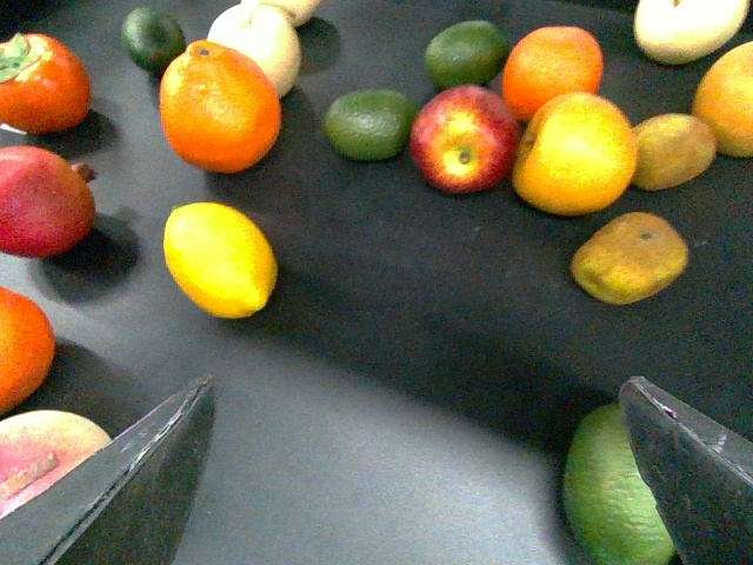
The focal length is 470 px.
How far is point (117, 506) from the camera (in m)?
0.067
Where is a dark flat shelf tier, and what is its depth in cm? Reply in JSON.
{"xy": [388, 493], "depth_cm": 26.0}
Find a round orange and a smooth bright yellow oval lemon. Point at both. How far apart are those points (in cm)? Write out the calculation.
Round orange: pixel (220, 104), depth ~ 34.0 cm
Smooth bright yellow oval lemon: pixel (220, 258), depth ~ 28.7 cm
Offset in the image plane ~ 11.8 cm
Depth offset = 34.0 - 28.7 = 5.3 cm
Distance = sqrt(offset in the image plane**2 + depth offset**2) = sqrt(11.8**2 + 5.3**2) = 12.9 cm
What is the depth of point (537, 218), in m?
0.371
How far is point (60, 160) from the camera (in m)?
0.337
